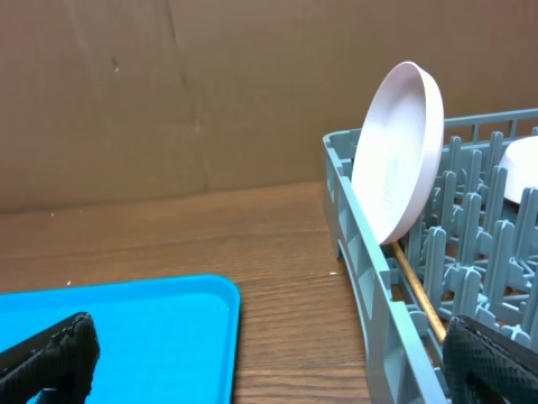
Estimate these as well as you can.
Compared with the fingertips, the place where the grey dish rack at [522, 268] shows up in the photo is higher.
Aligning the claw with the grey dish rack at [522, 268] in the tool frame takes 23.1 centimeters right and 12.3 centimeters down.
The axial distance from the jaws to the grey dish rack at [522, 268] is 20.5 centimeters.
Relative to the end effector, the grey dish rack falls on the right.
